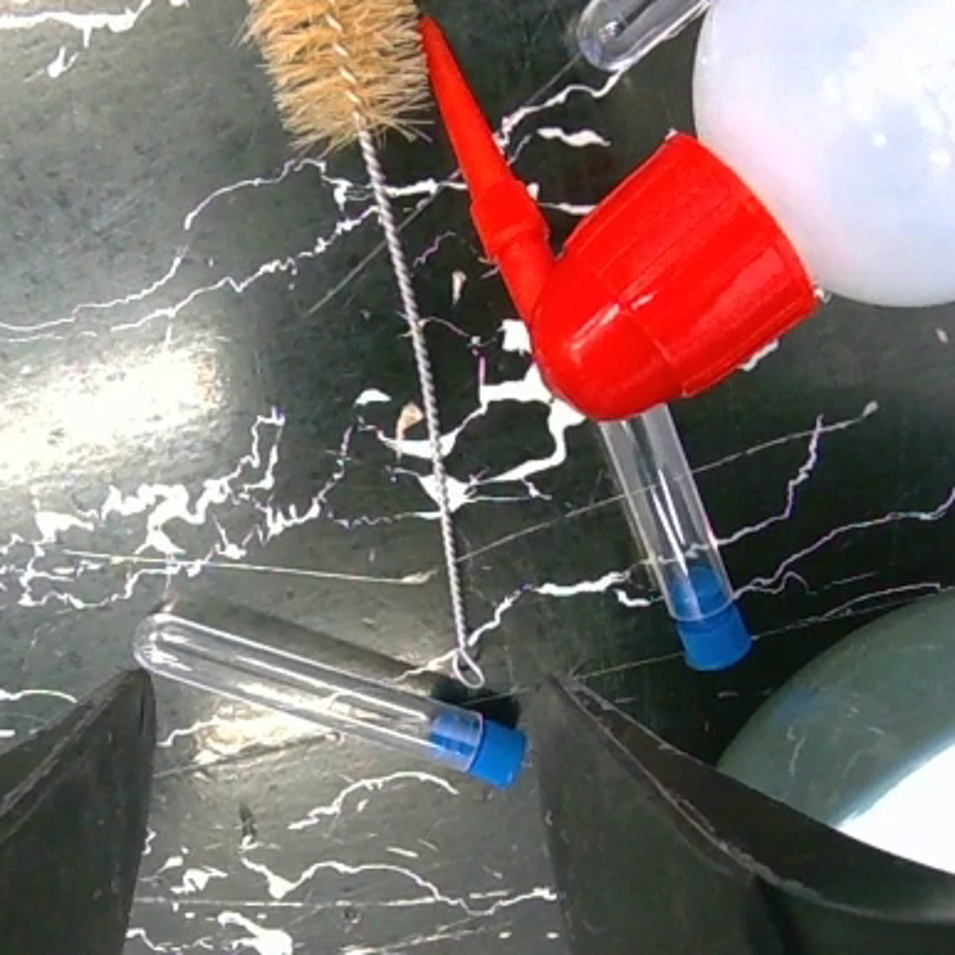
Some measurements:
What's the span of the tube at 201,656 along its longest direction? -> 8.6cm
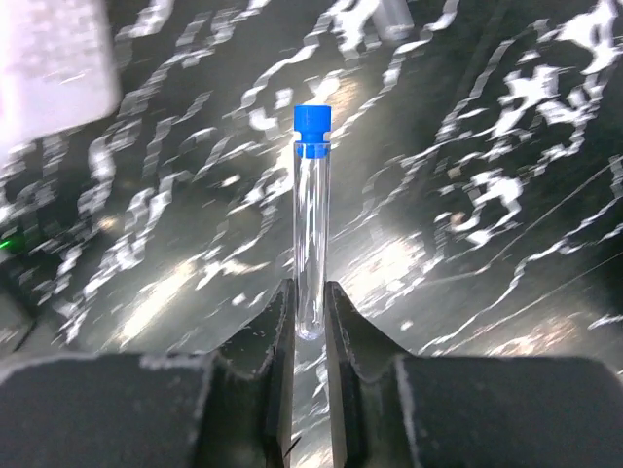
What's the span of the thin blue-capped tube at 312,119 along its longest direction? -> 8.8cm
